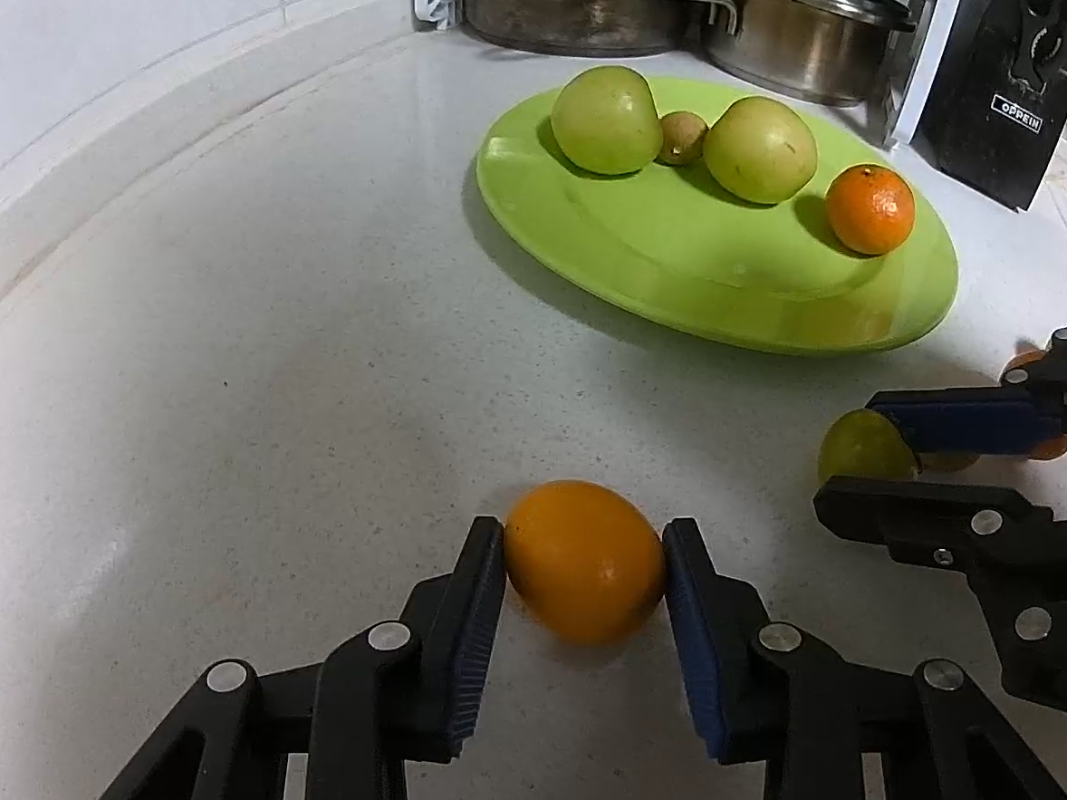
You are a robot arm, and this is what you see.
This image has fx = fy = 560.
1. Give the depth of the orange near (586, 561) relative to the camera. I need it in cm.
10.4
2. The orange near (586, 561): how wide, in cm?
3.7
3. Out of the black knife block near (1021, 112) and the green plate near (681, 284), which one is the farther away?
black knife block
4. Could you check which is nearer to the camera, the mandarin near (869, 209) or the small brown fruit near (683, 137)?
mandarin
